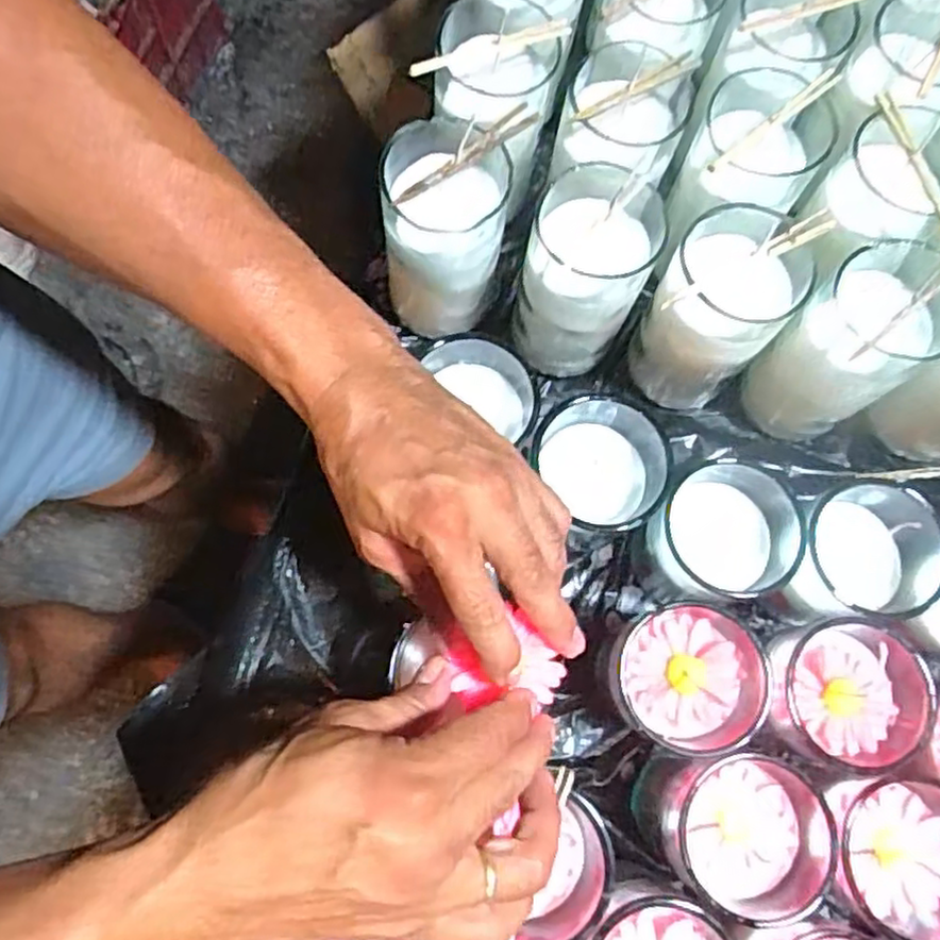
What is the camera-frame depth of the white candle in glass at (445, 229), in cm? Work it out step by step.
Opposite edges: (436, 119), (436, 339)
Physical size across the view ≈ 12.5 cm
Apparent size = 339 - 119 = 220 px
Focal length ≈ 740 px
Depth = focal length · physical size / apparent size = 740 · 12.5 / 220 = 42.0 cm
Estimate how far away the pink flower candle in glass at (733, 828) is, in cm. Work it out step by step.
Opposite edges: (640, 833), (835, 833)
Physical size across the view ≈ 10.0 cm
Apparent size = 835 - 640 = 195 px
Depth = focal length · physical size / apparent size = 740 · 10.0 / 195 = 37.9 cm
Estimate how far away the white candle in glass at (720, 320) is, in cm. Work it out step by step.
Opposite edges: (787, 217), (641, 393)
Physical size across the view ≈ 13.3 cm
Apparent size = √((787 - 641)² + (393 - 217)²) = 229 px
Depth = focal length · physical size / apparent size = 740 · 13.3 / 229 = 43.0 cm
